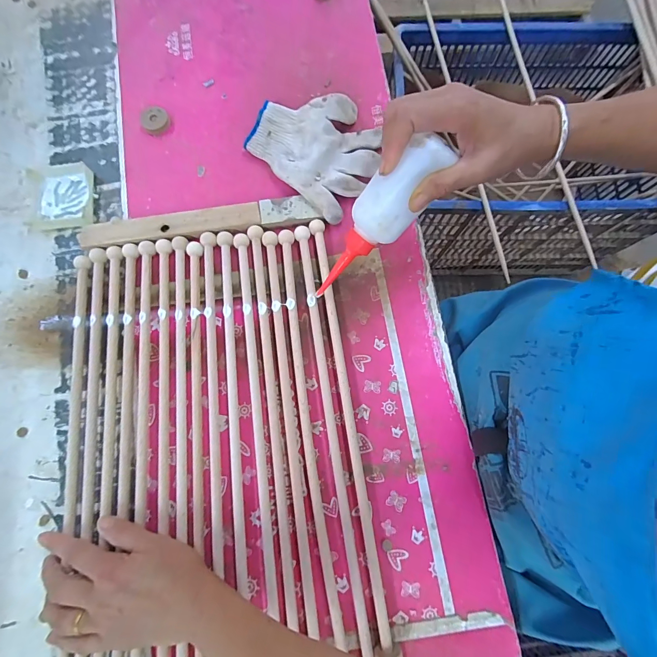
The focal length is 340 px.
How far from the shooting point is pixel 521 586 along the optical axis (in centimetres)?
35.0

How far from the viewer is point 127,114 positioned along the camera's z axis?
1.476 feet

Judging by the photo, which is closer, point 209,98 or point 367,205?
point 367,205

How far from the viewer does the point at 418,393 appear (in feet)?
1.24

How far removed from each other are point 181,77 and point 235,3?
5.45 inches

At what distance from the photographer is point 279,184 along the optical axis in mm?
422

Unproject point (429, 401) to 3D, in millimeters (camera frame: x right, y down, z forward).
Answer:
(111, 80, 375)

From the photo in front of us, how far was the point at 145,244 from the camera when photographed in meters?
0.40

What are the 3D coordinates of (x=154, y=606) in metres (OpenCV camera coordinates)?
(-0.147, 0.234, 0.288)

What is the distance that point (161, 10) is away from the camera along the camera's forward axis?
47.7cm

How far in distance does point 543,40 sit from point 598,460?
0.99 metres

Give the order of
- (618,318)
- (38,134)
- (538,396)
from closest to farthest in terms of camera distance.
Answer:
(618,318) → (538,396) → (38,134)

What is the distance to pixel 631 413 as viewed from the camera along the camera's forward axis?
7.04 inches

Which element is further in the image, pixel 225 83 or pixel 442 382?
pixel 225 83

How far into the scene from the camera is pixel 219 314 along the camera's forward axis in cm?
39.8

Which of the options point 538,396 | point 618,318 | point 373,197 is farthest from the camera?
point 373,197

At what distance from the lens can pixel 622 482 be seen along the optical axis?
0.17 meters

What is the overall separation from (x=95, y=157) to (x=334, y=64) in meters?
0.34

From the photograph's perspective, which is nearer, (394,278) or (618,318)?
(618,318)

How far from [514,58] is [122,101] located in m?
0.88

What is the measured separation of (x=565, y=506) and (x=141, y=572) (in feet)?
1.11

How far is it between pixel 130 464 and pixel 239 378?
14.4cm

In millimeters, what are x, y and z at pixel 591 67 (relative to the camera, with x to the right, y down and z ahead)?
(652, -647, 847)
